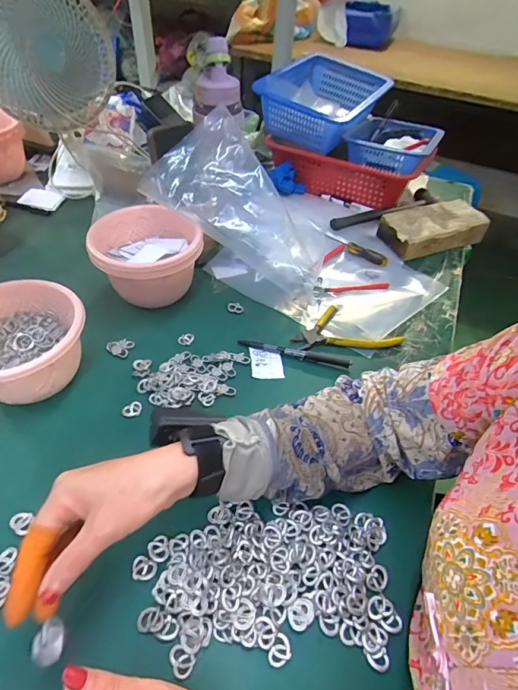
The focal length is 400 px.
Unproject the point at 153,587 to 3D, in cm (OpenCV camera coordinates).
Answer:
(-9.1, 20.9, 34.6)

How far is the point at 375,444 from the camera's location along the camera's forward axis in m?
0.372

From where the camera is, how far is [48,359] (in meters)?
0.426

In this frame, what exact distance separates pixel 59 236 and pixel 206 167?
31.2 centimetres

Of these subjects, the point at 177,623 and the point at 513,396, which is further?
the point at 177,623

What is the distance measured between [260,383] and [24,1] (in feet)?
2.000

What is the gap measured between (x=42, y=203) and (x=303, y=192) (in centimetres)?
51.4

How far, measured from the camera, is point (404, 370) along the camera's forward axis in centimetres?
38.1

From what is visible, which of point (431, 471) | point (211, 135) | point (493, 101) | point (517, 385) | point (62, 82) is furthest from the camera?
point (493, 101)

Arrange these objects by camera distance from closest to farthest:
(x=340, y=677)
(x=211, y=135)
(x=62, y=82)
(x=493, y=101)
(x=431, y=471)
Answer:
(x=340, y=677), (x=431, y=471), (x=211, y=135), (x=62, y=82), (x=493, y=101)

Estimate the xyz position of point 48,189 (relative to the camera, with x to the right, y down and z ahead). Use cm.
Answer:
(-41.9, -30.9, 79.9)

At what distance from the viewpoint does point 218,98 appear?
60.1 cm

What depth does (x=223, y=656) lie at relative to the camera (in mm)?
316

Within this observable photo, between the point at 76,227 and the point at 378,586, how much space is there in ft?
2.295

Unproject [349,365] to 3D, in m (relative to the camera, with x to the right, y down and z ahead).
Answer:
(0.118, 0.027, 0.525)

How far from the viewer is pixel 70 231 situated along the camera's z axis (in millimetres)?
699

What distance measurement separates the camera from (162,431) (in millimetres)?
353

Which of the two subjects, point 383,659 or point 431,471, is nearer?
point 383,659

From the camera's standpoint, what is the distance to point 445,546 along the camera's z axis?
0.889ft

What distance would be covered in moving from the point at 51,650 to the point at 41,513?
0.291ft

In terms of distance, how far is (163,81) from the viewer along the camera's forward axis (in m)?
2.374

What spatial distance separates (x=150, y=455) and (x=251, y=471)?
0.270ft

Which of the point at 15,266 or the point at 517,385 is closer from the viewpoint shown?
the point at 517,385
